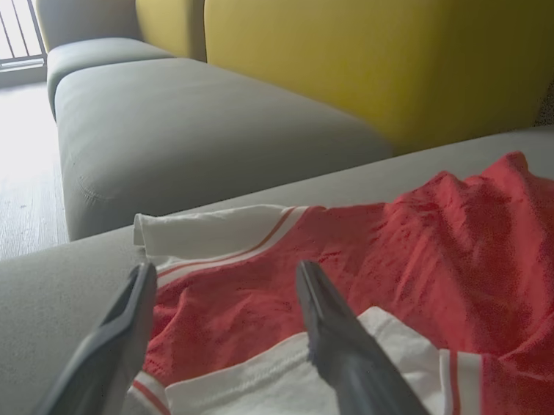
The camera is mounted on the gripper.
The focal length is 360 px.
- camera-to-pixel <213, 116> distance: 66 cm.
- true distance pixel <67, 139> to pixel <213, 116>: 31 cm.
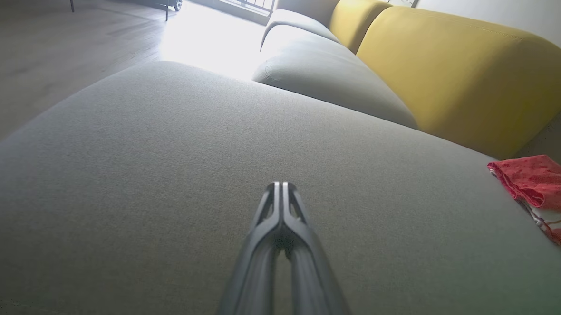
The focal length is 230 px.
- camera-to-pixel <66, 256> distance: 16 cm.
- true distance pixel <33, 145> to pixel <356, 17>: 196 cm.
